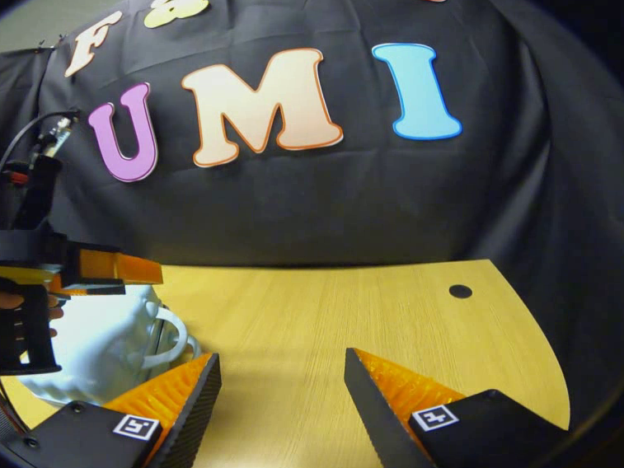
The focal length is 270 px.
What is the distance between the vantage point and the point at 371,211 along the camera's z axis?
0.68 m

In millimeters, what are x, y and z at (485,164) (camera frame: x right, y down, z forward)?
(483, -218, 601)

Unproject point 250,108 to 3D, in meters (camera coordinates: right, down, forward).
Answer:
(-0.151, -0.376, 0.615)

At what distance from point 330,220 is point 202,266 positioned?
468 millimetres

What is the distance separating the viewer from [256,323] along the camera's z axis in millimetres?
544

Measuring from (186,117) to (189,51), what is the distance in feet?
0.93

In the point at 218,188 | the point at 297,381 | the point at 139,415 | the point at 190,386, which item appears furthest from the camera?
the point at 218,188

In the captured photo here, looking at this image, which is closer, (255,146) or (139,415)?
(139,415)

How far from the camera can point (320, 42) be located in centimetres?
56.1

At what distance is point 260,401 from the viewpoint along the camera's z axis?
0.34m

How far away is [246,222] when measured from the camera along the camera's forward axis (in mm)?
732

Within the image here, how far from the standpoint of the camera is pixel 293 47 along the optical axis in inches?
22.41

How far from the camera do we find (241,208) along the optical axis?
715mm

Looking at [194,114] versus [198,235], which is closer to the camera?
[194,114]

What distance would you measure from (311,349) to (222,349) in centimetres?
17.9

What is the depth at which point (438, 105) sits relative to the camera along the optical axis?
1.847ft

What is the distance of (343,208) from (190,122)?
0.50m

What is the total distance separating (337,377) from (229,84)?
2.656 feet

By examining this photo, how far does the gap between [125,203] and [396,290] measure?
88.8 cm

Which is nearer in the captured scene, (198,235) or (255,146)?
(255,146)

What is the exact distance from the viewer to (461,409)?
0.06 metres

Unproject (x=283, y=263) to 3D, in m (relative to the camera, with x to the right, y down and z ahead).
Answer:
(-0.085, 0.099, 0.784)

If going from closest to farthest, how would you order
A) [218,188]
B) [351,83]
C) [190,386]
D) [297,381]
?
[190,386] < [297,381] < [351,83] < [218,188]
